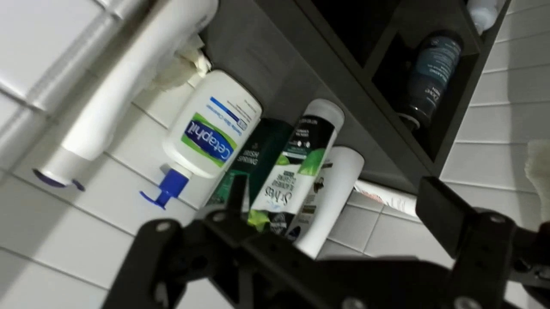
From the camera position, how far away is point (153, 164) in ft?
1.448

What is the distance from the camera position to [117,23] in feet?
0.670

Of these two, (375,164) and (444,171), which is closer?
(375,164)

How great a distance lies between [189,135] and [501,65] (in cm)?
50.4

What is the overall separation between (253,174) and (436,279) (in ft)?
1.242

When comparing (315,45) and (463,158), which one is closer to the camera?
(315,45)

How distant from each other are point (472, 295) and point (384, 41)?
0.377 metres

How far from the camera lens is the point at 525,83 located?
0.469 m

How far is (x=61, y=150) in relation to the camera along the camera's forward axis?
237mm

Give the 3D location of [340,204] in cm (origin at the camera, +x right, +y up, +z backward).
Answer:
(8.9, -6.8, -43.2)

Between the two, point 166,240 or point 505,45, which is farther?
point 505,45

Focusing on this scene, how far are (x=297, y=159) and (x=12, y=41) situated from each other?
0.261 metres

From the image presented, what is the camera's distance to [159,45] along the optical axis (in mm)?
255

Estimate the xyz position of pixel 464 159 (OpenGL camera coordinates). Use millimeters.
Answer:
(287, -8, -479)

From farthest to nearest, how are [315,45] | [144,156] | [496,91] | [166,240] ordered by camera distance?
[496,91] > [144,156] > [315,45] > [166,240]

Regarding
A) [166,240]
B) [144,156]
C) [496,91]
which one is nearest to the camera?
[166,240]

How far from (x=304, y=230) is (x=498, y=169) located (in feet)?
0.932

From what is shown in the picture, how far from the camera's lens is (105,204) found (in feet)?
1.354

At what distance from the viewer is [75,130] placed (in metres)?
0.235

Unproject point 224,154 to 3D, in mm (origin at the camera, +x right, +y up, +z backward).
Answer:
(-72, 0, -443)

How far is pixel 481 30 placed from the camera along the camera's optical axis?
0.540 meters

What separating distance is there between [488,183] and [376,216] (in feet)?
0.560

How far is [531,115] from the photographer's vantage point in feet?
1.450
